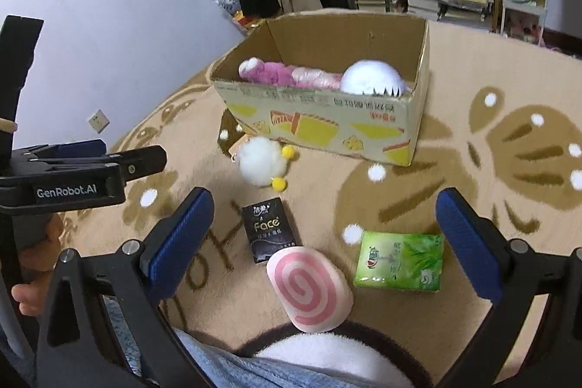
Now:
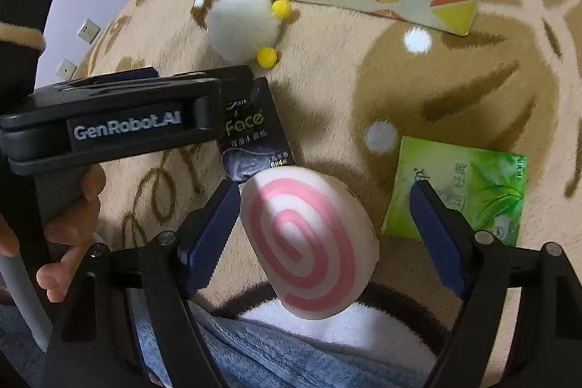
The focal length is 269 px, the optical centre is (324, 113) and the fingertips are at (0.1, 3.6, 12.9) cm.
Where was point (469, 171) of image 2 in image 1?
[402, 246]
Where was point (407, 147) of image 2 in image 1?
[367, 237]
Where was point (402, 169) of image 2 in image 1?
[363, 249]
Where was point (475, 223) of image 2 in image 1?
[408, 274]
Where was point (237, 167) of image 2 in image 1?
[261, 251]
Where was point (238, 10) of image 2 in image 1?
[260, 151]
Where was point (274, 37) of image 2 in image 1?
[283, 171]
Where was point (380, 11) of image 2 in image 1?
[352, 154]
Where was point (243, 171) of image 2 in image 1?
[266, 254]
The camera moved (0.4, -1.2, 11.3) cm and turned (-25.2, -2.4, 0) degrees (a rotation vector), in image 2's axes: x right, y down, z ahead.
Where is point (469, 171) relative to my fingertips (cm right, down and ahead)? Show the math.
Same point in image 1: (402, 246)
Lens distortion: too large to triangulate
Depth ≈ 11.9 cm
Right of the camera ≈ 7.3 cm
Down from the camera ≈ 2.9 cm
Offset = (right, down, depth) - fingertips = (7.3, 2.9, 11.9) - (0.1, 3.6, 12.9) = (7.2, -0.7, -1.0) cm
Between the fingers? no
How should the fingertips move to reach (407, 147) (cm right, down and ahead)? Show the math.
Same point in image 1: (367, 237)
Lens distortion: too large to triangulate
Depth ≈ 13.4 cm
Right of the camera ≈ 4.3 cm
Down from the camera ≈ 1.8 cm
Offset = (right, down, depth) - fingertips = (4.3, 1.8, 13.4) - (0.1, 3.6, 12.9) = (4.2, -1.8, 0.5) cm
Between the fingers? maybe
